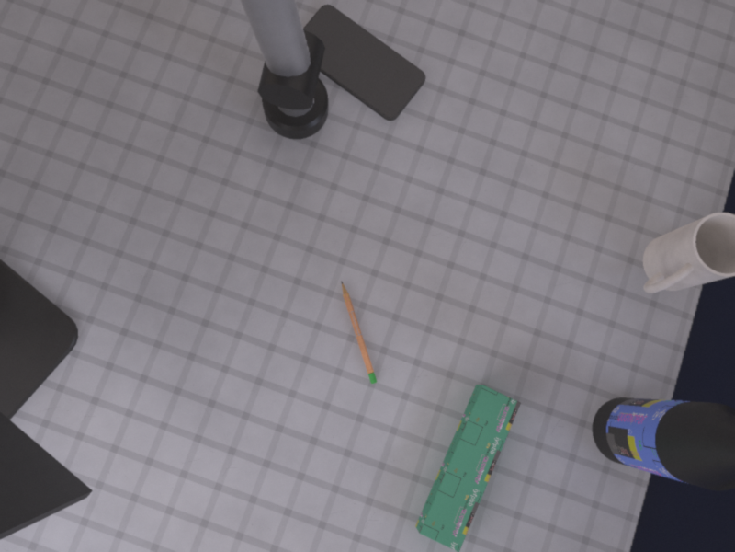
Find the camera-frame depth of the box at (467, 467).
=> about 0.717m
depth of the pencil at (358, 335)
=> about 0.762m
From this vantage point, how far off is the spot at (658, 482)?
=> about 1.356m
